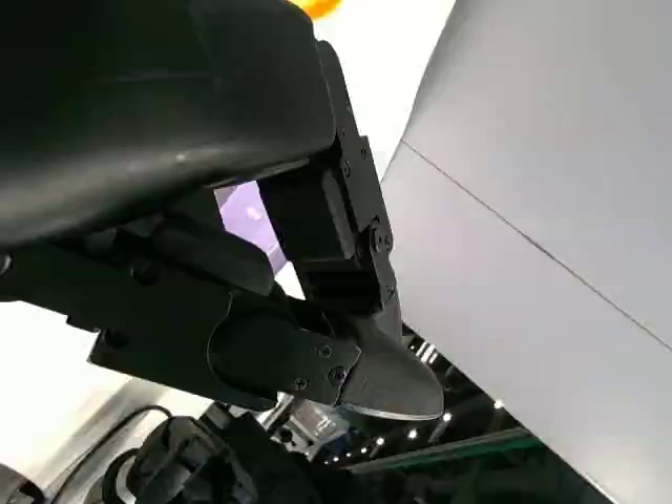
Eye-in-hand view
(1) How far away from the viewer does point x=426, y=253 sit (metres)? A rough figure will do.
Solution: 0.67 metres
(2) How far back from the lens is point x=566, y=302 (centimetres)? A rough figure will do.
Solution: 54 centimetres
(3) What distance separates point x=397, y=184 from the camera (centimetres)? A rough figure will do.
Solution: 63 centimetres
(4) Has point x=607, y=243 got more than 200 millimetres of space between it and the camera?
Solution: yep
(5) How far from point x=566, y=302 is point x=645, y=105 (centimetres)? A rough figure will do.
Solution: 26 centimetres
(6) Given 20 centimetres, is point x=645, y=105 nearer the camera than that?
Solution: nope
